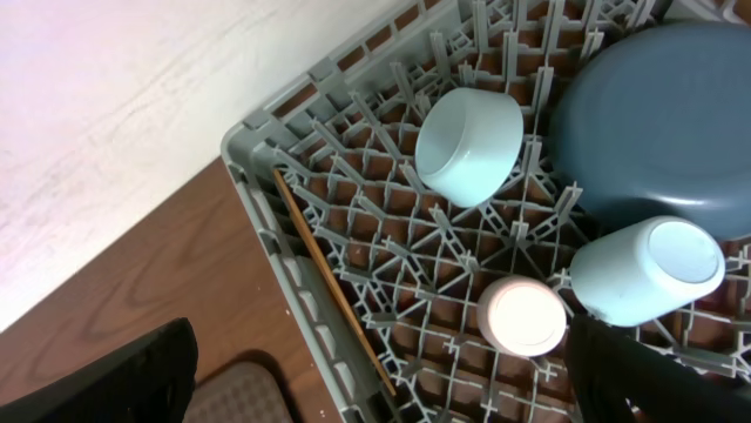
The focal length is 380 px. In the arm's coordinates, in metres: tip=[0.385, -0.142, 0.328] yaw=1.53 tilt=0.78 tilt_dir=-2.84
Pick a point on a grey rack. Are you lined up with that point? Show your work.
Grey rack: pixel (418, 250)
Where the gripper would land if it went straight down: (473, 332)
Error right in the image: about -0.054 m
Error up in the image: about 0.087 m
Image right, in the arm's axes = (cos(yaw), sin(yaw)) = (cos(1.53), sin(1.53)) = (0.041, 0.999)
Image up, in the arm's axes = (-sin(yaw), cos(yaw)) = (-0.999, 0.041)
Move = error right * image right + error up * image up = -0.054 * (0.041, 0.999) + 0.087 * (-0.999, 0.041) = (-0.089, -0.050) m
Target = tip + move = (0.385, -0.142) + (-0.089, -0.050) = (0.296, -0.192) m
Distance to move = sqrt((-0.089)^2 + (-0.050)^2) = 0.102 m
Lined up (within 0.02 m)? 0.102 >= 0.02, so no
